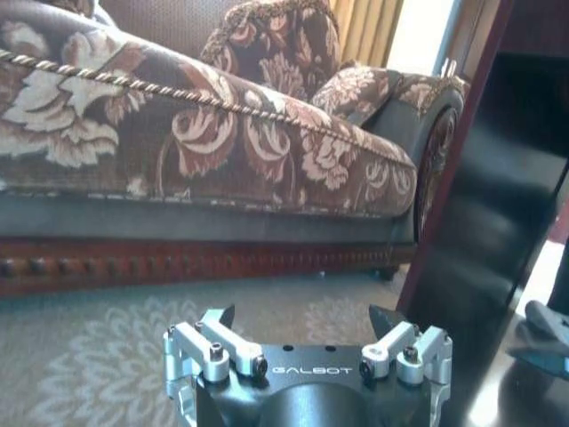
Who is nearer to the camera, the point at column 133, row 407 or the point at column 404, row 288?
The point at column 133, row 407

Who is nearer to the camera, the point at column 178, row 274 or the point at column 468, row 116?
The point at column 468, row 116

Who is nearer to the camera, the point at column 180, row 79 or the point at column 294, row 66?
The point at column 180, row 79

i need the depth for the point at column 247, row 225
0.808 m

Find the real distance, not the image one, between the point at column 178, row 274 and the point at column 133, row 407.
0.242 m

